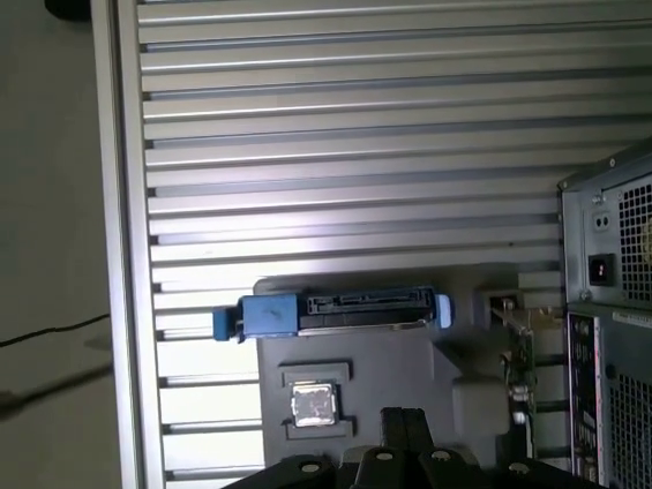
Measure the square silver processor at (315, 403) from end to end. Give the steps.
Physical span ≈ 3.5 cm
Edge pixels: (291, 405), (336, 403)
Span in the image = √((336 - 291)² + (405 - 403)²) = 45 px
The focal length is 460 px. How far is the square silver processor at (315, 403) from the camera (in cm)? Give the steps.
Distance from the camera = focal length × physical span / span in the image = 460 × 3.5 / 45 = 35.8 cm
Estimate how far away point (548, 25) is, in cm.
37.4
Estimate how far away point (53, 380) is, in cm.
114.4
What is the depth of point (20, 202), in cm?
115.3
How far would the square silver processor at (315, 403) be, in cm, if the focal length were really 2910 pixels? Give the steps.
Distance from the camera = focal length × physical span / span in the image = 2910 × 3.5 / 45 = 226.3 cm
